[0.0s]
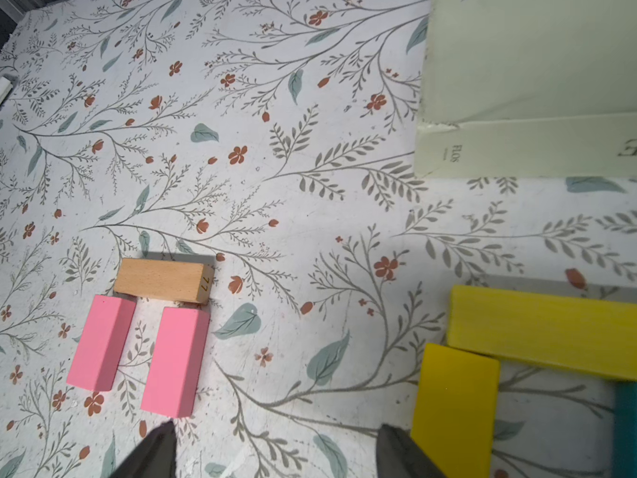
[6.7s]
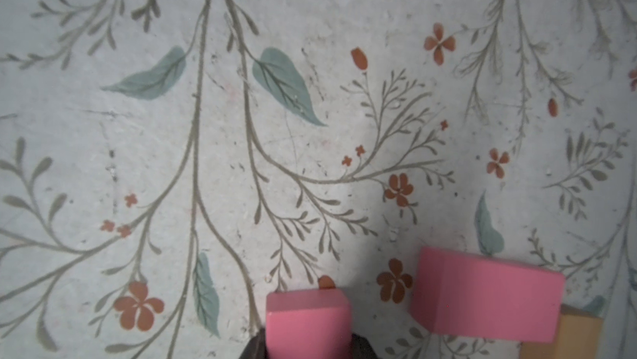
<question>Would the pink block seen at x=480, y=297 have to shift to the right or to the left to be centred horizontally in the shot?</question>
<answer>left</answer>
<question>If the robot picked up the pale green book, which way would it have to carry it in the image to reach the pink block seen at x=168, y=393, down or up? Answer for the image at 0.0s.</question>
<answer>down</answer>
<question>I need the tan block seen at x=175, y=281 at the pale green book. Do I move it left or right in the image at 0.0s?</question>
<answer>right</answer>
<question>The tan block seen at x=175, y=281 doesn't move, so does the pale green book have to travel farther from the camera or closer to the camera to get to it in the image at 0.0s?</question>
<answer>farther</answer>
